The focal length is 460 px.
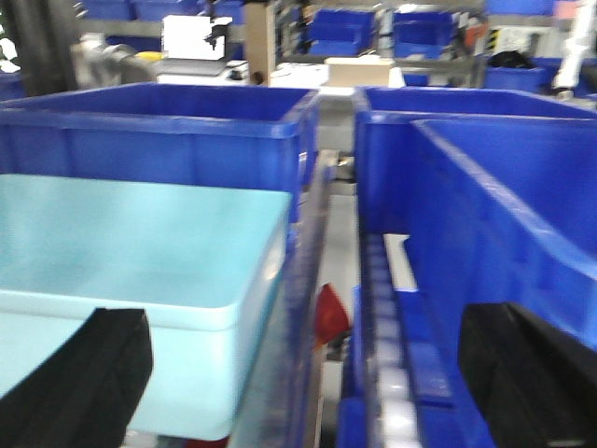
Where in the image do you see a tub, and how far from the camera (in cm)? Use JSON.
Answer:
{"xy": [159, 131], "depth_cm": 49.0}

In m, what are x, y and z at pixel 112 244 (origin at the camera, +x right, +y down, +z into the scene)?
(-0.218, 0.042, 0.545)

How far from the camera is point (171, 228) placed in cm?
52.8

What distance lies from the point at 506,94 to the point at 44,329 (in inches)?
34.21

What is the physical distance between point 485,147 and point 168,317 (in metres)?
0.473

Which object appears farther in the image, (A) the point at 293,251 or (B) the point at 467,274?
(A) the point at 293,251

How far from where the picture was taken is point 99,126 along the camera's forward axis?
1.633 ft

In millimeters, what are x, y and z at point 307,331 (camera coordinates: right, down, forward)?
(9, 115, 429)

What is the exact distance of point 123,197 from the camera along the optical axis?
1.628 ft

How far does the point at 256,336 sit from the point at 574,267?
0.229 meters

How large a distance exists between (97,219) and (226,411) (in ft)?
1.043

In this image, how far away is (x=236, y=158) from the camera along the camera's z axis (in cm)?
49.9

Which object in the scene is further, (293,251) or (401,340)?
(293,251)

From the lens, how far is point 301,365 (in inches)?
15.28

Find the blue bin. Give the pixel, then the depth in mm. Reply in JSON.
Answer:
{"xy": [141, 243], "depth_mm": 541}

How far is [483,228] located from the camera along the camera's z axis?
31.5 cm

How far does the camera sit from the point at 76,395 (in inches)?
3.35

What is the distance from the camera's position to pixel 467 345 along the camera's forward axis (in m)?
0.113

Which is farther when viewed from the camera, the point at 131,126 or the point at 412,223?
the point at 412,223
